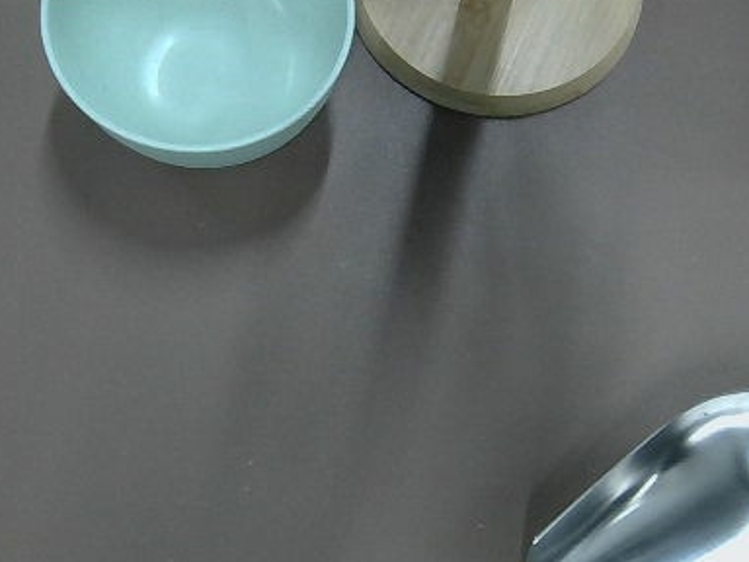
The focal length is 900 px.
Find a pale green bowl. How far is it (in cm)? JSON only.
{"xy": [197, 24], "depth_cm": 43.6}
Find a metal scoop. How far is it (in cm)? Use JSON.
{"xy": [740, 523], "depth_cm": 38.0}
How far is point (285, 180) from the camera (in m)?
0.433
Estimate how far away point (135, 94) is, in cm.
42.4
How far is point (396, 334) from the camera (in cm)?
41.8
